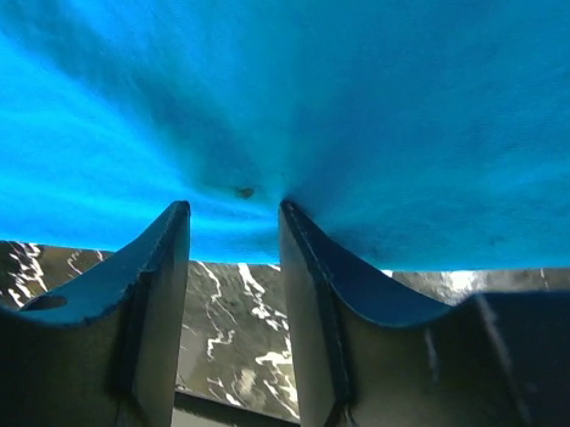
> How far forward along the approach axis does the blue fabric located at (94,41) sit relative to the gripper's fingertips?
0.028 m
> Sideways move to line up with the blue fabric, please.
0.038 m to the left
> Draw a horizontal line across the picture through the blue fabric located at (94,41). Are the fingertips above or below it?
below
